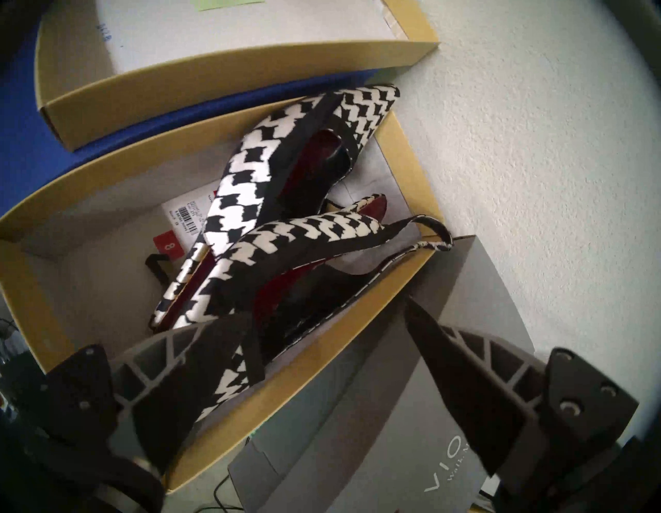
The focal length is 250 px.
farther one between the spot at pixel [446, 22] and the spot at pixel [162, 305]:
spot at pixel [446, 22]
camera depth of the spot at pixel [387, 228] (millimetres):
198
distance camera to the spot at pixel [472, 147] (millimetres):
239
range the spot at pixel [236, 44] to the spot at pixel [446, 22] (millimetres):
188
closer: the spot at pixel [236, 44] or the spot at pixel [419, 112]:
spot at pixel [236, 44]
